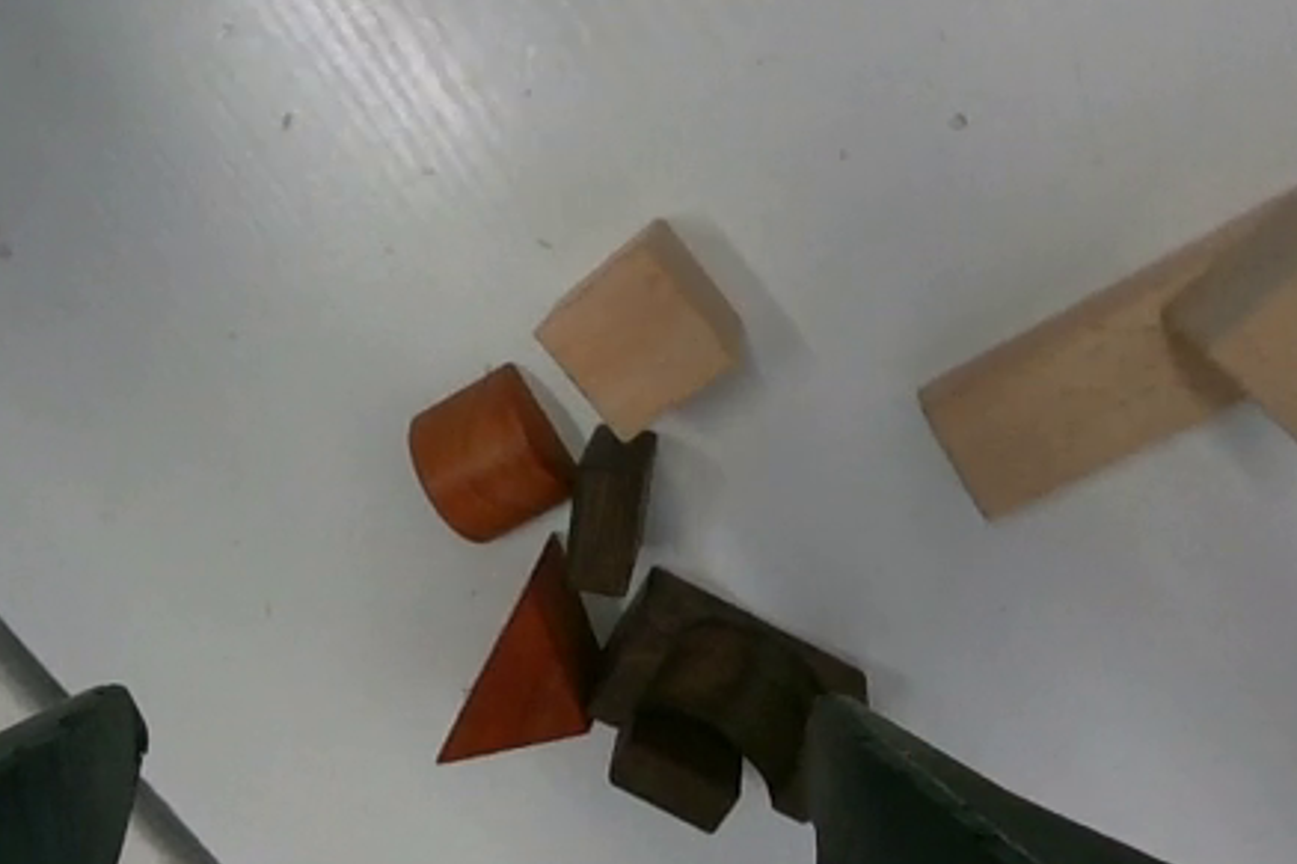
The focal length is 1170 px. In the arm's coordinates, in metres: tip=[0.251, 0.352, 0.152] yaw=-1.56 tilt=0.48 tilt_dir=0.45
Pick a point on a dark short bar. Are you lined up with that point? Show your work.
Dark short bar: at (609, 506)
Spot straight below the gripper: (598, 443)
Gap right in the image ~ 0.003 m
Gap up in the image ~ -0.014 m
Image right, in the arm's axes = (cos(yaw), sin(yaw)) = (cos(-1.56), sin(-1.56)) = (0.011, -1.000)
Image up, in the arm's axes = (-sin(yaw), cos(yaw)) = (1.000, 0.011)
Move = gap right * image right + gap up * image up = 0.003 * (0.011, -1.000) + (-0.014) * (1.000, 0.011) = (-0.014, -0.003) m
Goal = tip + move = (0.251, 0.352) + (-0.014, -0.003) = (0.237, 0.349) m
Length of the move = sqrt((-0.014)**2 + (-0.003)**2) = 0.014 m
Lined up (within 0.02 m)? 0.014 < 0.02, so yes
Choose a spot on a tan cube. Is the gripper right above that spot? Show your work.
Tan cube: at (639, 322)
Spot straight below the gripper: (598, 443)
Gap right in the image ~ 0.007 m
Gap up in the image ~ 0.026 m
Image right, in the arm's axes = (cos(yaw), sin(yaw)) = (cos(-1.56), sin(-1.56)) = (0.011, -1.000)
Image up, in the arm's axes = (-sin(yaw), cos(yaw)) = (1.000, 0.011)
Move = gap right * image right + gap up * image up = 0.007 * (0.011, -1.000) + 0.026 * (1.000, 0.011) = (0.026, -0.007) m
Goal = tip + move = (0.251, 0.352) + (0.026, -0.007) = (0.277, 0.345) m
Length of the move = sqrt(0.026**2 + (-0.007)**2) = 0.027 m
Lined up (within 0.02 m)? 0.027 >= 0.02, so no
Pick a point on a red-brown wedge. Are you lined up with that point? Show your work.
Red-brown wedge: at (520, 660)
Spot straight below the gripper: (598, 443)
Gap right in the image ~ -0.017 m
Gap up in the image ~ -0.055 m
Image right, in the arm's axes = (cos(yaw), sin(yaw)) = (cos(-1.56), sin(-1.56)) = (0.011, -1.000)
Image up, in the arm's axes = (-sin(yaw), cos(yaw)) = (1.000, 0.011)
Move = gap right * image right + gap up * image up = -0.017 * (0.011, -1.000) + (-0.055) * (1.000, 0.011) = (-0.055, 0.016) m
Goal = tip + move = (0.251, 0.352) + (-0.055, 0.016) = (0.196, 0.368) m
Length of the move = sqrt((-0.055)**2 + 0.016**2) = 0.057 m
Lined up (within 0.02 m)? 0.057 >= 0.02, so no
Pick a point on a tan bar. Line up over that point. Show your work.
Tan bar: at (1049, 399)
Spot straight below the gripper: (598, 443)
Gap right in the image ~ 0.089 m
Gap up in the image ~ 0.010 m
Image right, in the arm's axes = (cos(yaw), sin(yaw)) = (cos(-1.56), sin(-1.56)) = (0.011, -1.000)
Image up, in the arm's axes = (-sin(yaw), cos(yaw)) = (1.000, 0.011)
Move = gap right * image right + gap up * image up = 0.089 * (0.011, -1.000) + 0.010 * (1.000, 0.011) = (0.011, -0.089) m
Goal = tip + move = (0.251, 0.352) + (0.011, -0.089) = (0.262, 0.263) m
Length of the move = sqrt(0.011**2 + (-0.089)**2) = 0.090 m
Lined up already (within 0.02 m)? 0.090 >= 0.02, so no
